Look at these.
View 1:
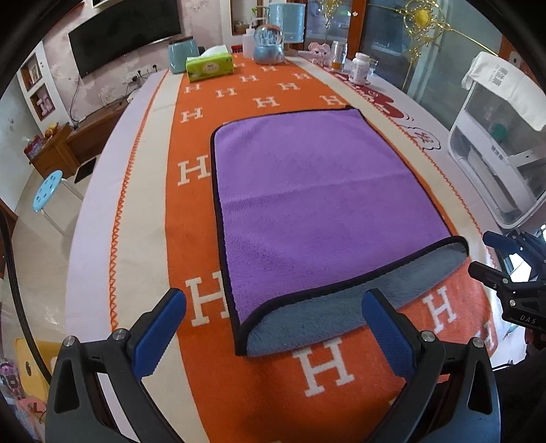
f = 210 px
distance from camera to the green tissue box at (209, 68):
17.4 inches
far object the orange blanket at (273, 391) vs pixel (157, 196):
pixel (157, 196)
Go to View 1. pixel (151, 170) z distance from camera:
10.6 inches
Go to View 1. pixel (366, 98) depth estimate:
16.4 inches
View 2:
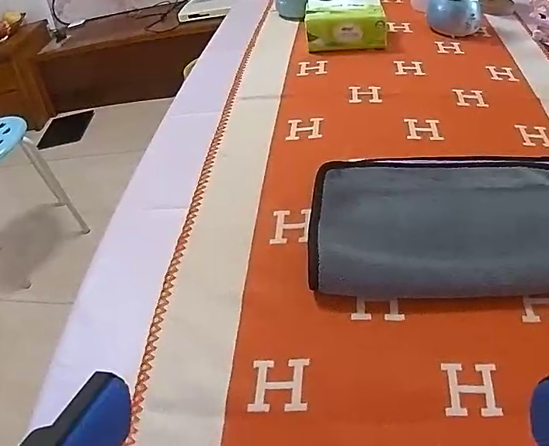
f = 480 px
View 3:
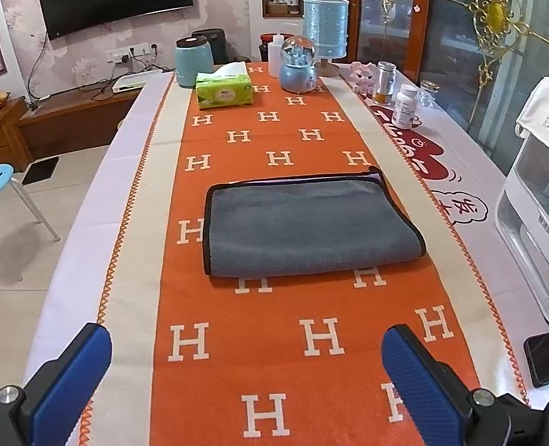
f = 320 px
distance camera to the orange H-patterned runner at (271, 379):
12.4 inches
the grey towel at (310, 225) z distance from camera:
18.2 inches
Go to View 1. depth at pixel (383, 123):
13.9 inches
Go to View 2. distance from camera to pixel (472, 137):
22.0 inches
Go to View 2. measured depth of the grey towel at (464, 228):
17.2 inches
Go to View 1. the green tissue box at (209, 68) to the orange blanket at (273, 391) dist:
27.2 inches
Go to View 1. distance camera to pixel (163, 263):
7.8 inches
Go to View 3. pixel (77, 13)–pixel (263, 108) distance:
77.9 inches
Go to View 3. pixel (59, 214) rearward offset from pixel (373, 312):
46.7 inches
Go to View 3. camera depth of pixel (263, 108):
29.7 inches
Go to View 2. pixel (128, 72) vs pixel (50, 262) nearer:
pixel (50, 262)
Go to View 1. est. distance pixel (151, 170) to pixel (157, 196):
2.4 inches
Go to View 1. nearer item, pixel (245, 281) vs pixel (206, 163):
pixel (245, 281)
